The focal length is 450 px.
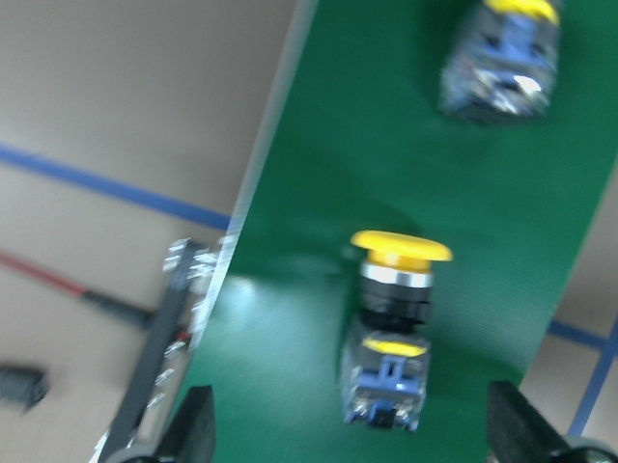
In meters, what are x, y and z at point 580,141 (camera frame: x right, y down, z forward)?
(0.117, -0.040, 0.194)

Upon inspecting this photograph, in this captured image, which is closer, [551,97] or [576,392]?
[551,97]

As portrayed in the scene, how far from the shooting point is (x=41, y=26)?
9.76 inches

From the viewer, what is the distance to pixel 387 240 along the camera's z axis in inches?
7.50

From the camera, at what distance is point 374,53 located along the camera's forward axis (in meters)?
0.187

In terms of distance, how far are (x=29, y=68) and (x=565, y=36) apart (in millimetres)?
273

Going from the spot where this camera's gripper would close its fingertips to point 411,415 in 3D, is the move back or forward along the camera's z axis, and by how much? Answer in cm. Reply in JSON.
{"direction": "forward", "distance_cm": 2.2}

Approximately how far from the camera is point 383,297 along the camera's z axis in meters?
0.187

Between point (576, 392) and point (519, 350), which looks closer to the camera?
point (519, 350)

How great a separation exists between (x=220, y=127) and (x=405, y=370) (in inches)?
6.62

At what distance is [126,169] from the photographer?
0.857ft

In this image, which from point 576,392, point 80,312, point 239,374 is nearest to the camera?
point 239,374

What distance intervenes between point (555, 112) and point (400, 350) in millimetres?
122

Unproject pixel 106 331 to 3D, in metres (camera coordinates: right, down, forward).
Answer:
(-0.125, 0.060, 0.273)

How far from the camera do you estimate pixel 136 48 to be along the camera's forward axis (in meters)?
0.252

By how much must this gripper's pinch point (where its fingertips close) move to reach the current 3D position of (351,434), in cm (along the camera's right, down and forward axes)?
(0.6, 3.7, 4.9)

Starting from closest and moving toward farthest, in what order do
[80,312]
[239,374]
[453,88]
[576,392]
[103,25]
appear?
[453,88], [239,374], [103,25], [80,312], [576,392]

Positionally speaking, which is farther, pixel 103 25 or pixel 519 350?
pixel 103 25

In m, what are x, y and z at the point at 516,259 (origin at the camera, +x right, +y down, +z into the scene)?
(0.091, 0.012, 0.200)

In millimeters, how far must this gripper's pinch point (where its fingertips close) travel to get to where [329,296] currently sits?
50

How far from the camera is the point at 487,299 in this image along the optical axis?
0.663ft

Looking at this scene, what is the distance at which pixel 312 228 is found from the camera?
19.6 cm

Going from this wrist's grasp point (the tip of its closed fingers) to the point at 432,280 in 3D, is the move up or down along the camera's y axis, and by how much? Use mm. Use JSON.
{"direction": "up", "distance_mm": 36}

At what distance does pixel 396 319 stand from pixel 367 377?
0.087ft

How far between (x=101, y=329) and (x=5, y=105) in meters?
0.141

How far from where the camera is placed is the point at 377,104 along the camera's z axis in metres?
0.190

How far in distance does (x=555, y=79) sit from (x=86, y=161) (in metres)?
0.246
